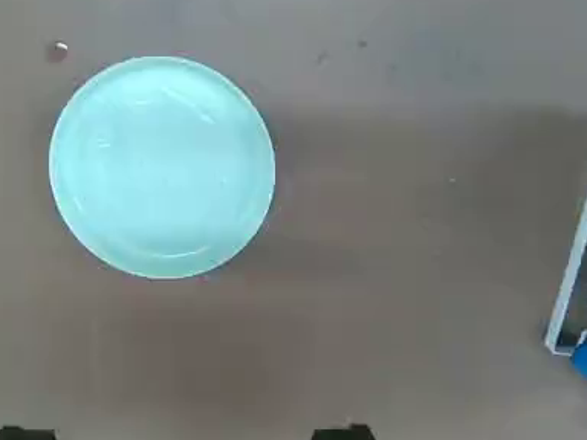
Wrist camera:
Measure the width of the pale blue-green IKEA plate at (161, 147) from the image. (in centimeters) 18.4
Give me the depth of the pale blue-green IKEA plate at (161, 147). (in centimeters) 49.1
